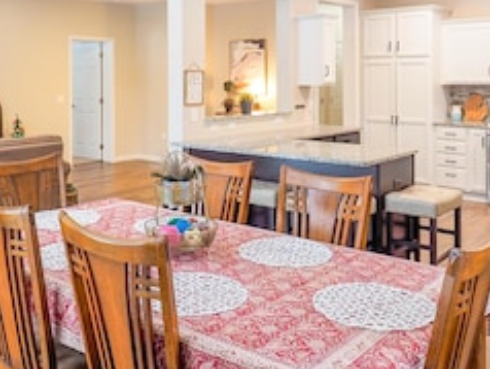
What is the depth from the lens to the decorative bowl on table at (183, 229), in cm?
233.4
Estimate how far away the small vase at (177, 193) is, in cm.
247.3
